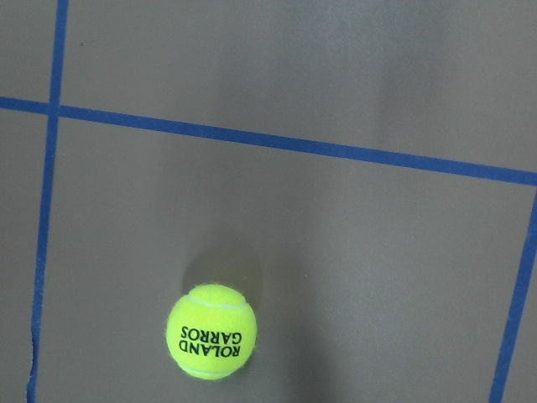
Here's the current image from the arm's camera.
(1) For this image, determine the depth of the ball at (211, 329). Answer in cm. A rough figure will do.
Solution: 27
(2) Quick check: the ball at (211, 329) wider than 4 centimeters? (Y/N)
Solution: Y
